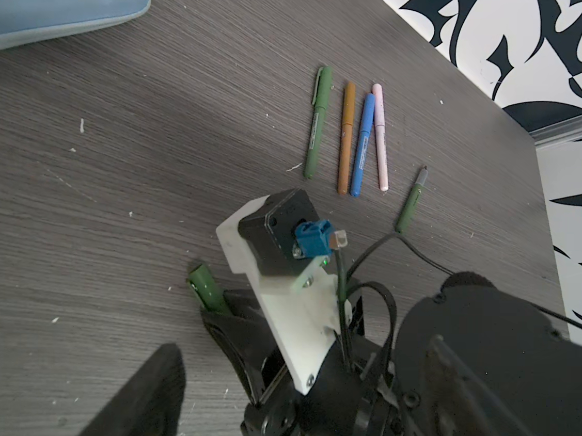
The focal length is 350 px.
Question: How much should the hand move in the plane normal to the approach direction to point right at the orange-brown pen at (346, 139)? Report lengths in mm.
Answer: right 61, down 68

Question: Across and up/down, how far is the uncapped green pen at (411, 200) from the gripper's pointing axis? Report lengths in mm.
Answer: right 154, down 155

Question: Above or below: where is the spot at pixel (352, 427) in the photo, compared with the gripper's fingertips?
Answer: below

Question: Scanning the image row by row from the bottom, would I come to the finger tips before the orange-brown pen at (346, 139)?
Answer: yes

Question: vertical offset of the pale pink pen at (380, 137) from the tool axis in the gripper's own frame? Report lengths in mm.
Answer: down 82

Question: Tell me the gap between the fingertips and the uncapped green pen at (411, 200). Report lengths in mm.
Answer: 396

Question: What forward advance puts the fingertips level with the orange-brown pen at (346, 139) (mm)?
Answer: 317

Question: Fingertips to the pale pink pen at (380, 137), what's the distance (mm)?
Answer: 385

